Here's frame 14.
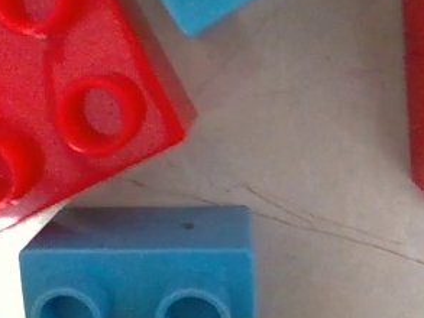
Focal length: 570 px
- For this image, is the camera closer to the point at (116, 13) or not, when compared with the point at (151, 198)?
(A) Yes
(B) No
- (A) Yes
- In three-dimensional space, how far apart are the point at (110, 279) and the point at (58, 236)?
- 1.1cm
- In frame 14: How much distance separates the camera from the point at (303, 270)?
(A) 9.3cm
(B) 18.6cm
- (A) 9.3cm
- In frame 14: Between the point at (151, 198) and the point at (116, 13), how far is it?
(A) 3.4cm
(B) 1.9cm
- (A) 3.4cm
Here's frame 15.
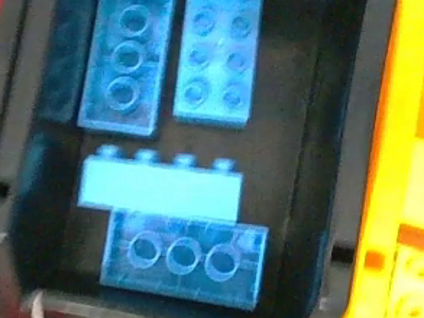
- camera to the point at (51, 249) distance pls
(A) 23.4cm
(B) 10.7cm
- (A) 23.4cm
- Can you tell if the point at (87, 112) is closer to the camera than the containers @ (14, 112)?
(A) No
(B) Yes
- (A) No
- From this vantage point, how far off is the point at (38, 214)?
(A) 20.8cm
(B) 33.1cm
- (A) 20.8cm
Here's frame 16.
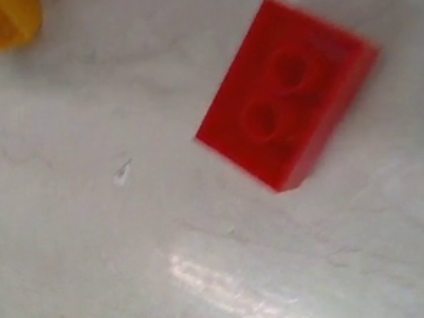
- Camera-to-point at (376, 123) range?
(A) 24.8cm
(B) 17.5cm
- (B) 17.5cm
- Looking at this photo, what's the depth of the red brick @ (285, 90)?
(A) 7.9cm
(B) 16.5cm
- (B) 16.5cm
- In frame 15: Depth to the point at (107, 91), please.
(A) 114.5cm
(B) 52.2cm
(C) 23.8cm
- (C) 23.8cm
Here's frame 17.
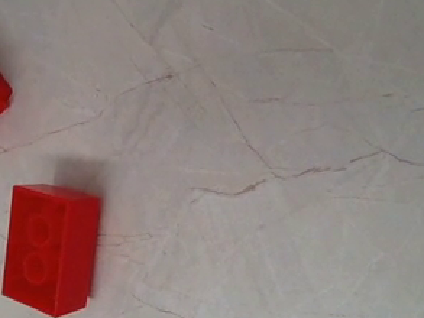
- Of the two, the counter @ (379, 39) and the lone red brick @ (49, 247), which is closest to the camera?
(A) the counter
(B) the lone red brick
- (A) the counter
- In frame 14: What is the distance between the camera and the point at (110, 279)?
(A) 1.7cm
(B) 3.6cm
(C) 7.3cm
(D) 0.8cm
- (C) 7.3cm
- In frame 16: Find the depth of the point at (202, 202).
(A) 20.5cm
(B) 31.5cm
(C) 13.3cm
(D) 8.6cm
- (A) 20.5cm
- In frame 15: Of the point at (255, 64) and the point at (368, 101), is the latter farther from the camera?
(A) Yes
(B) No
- (B) No
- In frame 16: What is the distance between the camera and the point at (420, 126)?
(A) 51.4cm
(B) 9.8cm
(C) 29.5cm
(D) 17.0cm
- (D) 17.0cm
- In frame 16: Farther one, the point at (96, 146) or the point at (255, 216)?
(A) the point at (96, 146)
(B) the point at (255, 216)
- (A) the point at (96, 146)
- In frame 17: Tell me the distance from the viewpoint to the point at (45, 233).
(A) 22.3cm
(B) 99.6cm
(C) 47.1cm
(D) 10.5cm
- (A) 22.3cm
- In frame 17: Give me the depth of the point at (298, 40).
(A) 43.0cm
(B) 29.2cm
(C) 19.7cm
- (C) 19.7cm
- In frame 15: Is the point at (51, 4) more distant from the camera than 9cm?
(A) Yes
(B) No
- (A) Yes
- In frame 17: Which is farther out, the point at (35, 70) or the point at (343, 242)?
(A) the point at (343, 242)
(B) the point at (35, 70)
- (B) the point at (35, 70)
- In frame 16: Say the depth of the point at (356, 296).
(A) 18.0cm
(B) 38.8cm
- (A) 18.0cm
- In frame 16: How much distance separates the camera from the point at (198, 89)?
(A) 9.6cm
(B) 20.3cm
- (B) 20.3cm
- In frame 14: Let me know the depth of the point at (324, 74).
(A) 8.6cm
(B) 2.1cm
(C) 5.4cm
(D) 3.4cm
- (A) 8.6cm
